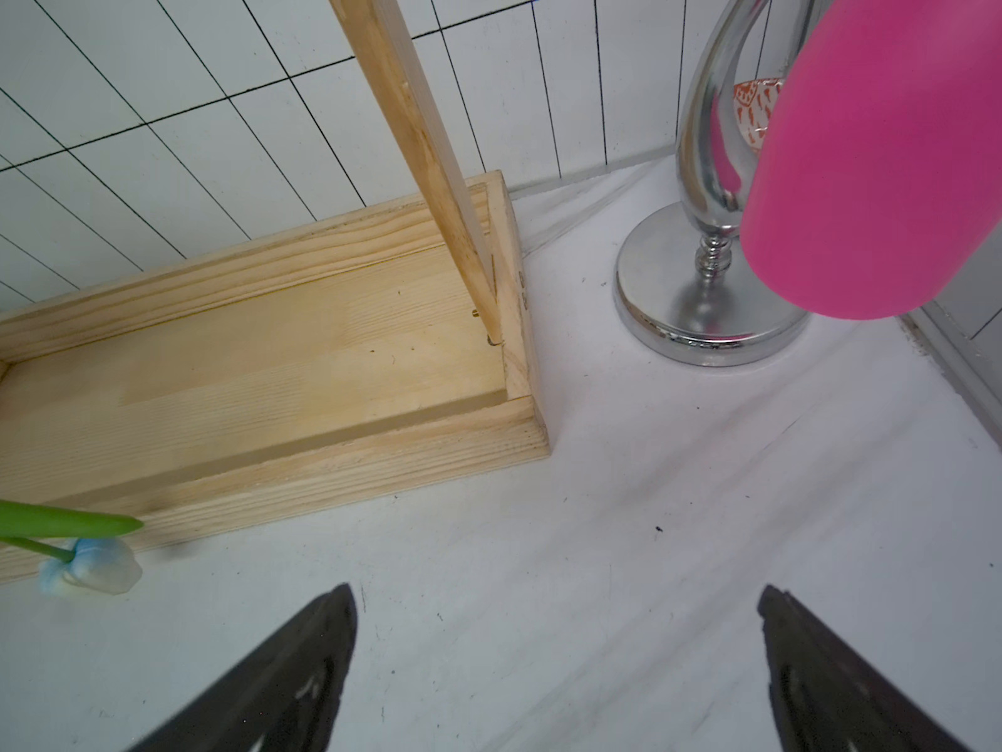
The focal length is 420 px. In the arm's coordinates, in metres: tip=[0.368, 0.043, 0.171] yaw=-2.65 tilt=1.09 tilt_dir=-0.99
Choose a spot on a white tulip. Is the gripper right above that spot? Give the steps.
White tulip: at (93, 566)
Spot straight below the gripper: (607, 663)
Offset right in the image ≈ -0.294 m
Offset up in the image ≈ 0.042 m
Image right, in the arm's axes = (cos(yaw), sin(yaw)) = (cos(-2.65), sin(-2.65)) = (-0.882, -0.472)
Image up, in the arm's axes = (-sin(yaw), cos(yaw)) = (0.472, -0.882)
Move = offset right × image right + offset up × image up = -0.294 × (-0.882, -0.472) + 0.042 × (0.472, -0.882) = (0.279, 0.102) m
New position = tip + move = (0.368, 0.043) + (0.279, 0.102) = (0.647, 0.145) m
Distance to move = √(0.279² + 0.102²) = 0.297 m
Lined up (within 0.02 m)? 0.297 ≥ 0.02, so no
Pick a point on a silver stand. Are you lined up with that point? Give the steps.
Silver stand: at (705, 312)
Spot straight below the gripper: (607, 663)
Offset right in the image ≈ 0.083 m
Offset up in the image ≈ 0.193 m
Image right, in the arm's axes = (cos(yaw), sin(yaw)) = (cos(-2.65), sin(-2.65)) = (-0.882, -0.472)
Image up, in the arm's axes = (-sin(yaw), cos(yaw)) = (0.472, -0.882)
Move = offset right × image right + offset up × image up = 0.083 × (-0.882, -0.472) + 0.193 × (0.472, -0.882) = (0.018, -0.209) m
New position = tip + move = (0.368, 0.043) + (0.018, -0.209) = (0.386, -0.166) m
Distance to move = √(0.018² + (-0.209)²) = 0.210 m
Lined up (within 0.02 m)? 0.210 ≥ 0.02, so no
